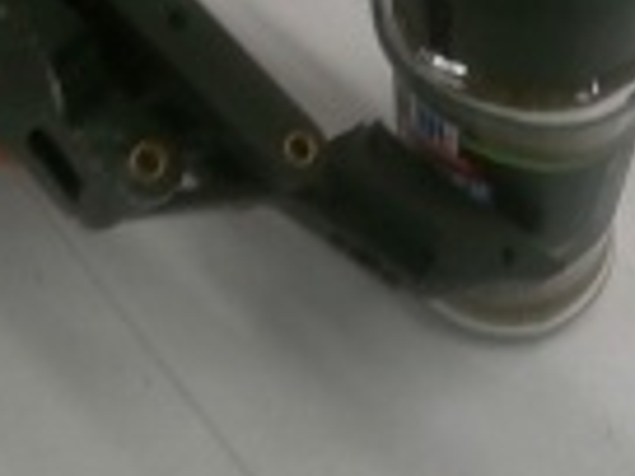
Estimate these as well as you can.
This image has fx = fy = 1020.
Q1. What's the distance to the jar at column 539, row 7 from the camera position in meters?
A1. Maybe 0.108 m.

Q2. How far does the camera sit from the point at column 422, row 165 in meters?
A2. Around 0.145 m.

Q3. Between the point at column 63, row 35 and the point at column 240, row 319, what's closest to the camera?
A3. The closer one is the point at column 63, row 35.

Q4. What is the true 3D distance from the jar at column 539, row 7 to the point at column 422, row 165 in meters?
A4. It comes to 0.041 m.

Q5. Is the point at column 212, row 2 out past 0.098 m from the camera? Reply YES or NO.
A5. YES

Q6. What's the difference between how far the point at column 133, row 268 is and how far the point at column 357, row 165 is from the camera in meters?
A6. By about 0.064 m.

